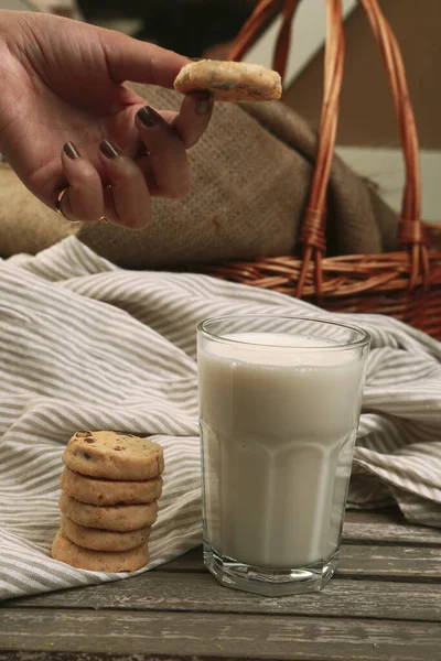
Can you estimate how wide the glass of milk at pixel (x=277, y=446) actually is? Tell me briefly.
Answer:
7.2 centimetres or so.
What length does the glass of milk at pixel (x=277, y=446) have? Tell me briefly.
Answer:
That's around 13.3 centimetres.
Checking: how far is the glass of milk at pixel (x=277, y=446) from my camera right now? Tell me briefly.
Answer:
About 53.5 centimetres.
